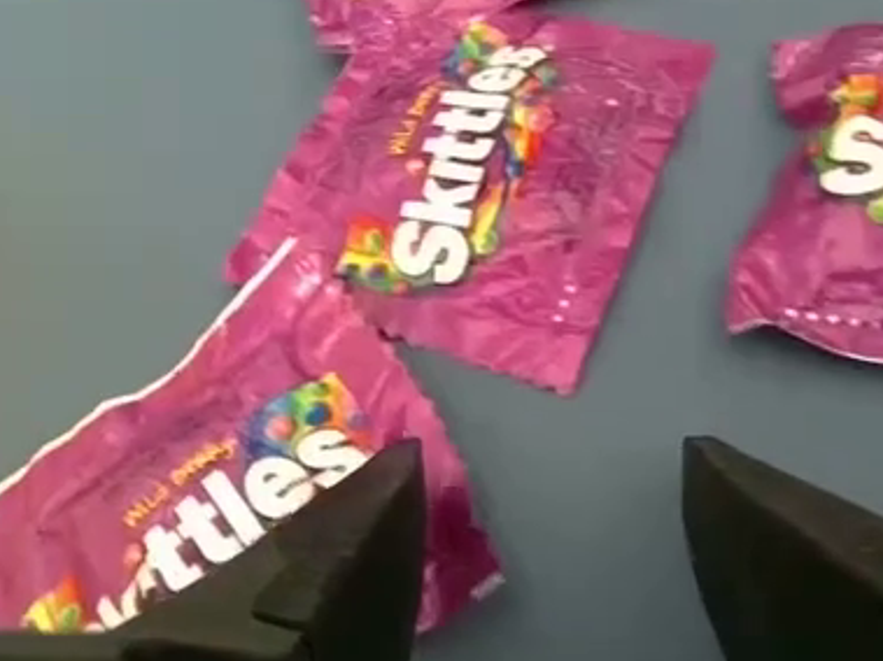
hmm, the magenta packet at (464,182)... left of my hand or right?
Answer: left
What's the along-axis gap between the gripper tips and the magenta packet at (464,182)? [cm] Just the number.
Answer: 4.6
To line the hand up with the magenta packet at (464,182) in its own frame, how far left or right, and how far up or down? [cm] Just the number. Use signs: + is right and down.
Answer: -1.4, -3.7
